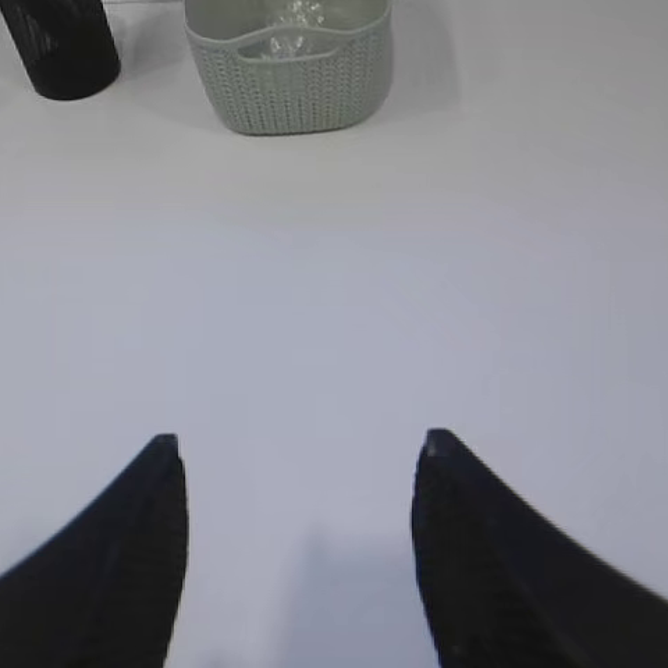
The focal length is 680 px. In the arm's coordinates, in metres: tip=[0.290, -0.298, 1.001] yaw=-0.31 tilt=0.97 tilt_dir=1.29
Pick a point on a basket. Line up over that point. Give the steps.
Basket: at (288, 71)
Going straight down, the gripper lands at: (312, 623)
Offset right in the image ≈ -0.007 m
Offset up in the image ≈ 0.350 m
Image right, in the arm's axes = (cos(yaw), sin(yaw)) = (cos(-0.31), sin(-0.31)) = (0.952, -0.305)
Image up, in the arm's axes = (-sin(yaw), cos(yaw)) = (0.305, 0.952)
Move = offset right · image right + offset up · image up = -0.007 · (0.952, -0.305) + 0.350 · (0.305, 0.952) = (0.100, 0.335) m
Target = tip + move = (0.290, -0.298) + (0.100, 0.335) = (0.390, 0.037) m
Distance to move = √(0.100² + 0.335²) = 0.350 m
Lined up before moving (within 0.02 m)? 0.350 ≥ 0.02, so no
